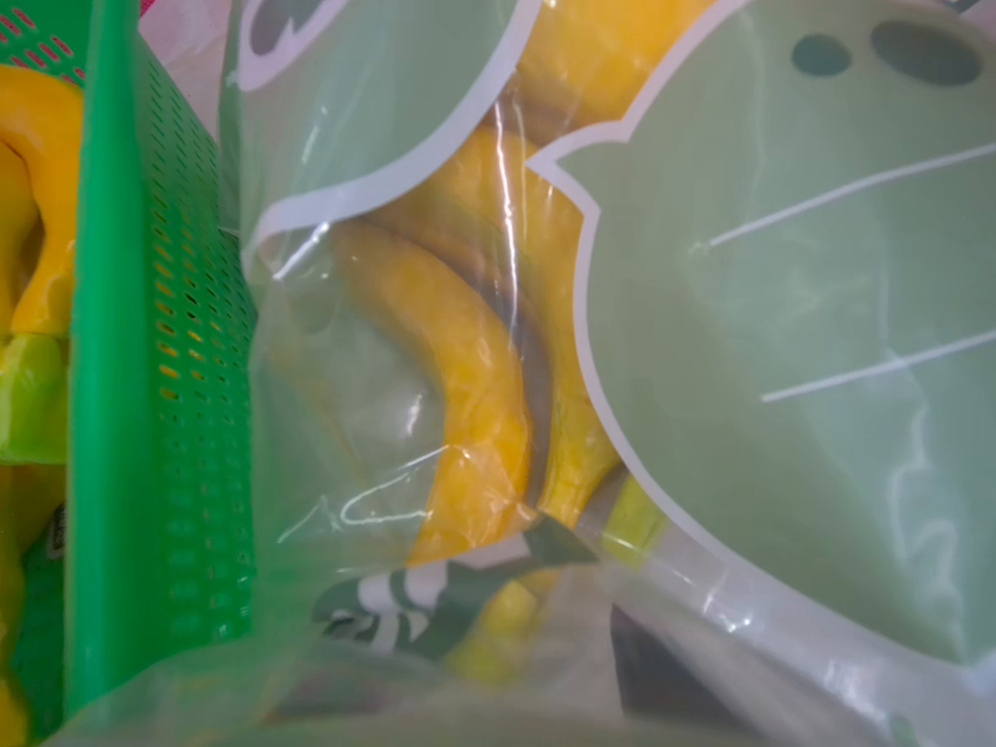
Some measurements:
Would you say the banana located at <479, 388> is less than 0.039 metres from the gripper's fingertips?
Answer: no
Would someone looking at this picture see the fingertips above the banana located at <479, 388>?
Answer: no
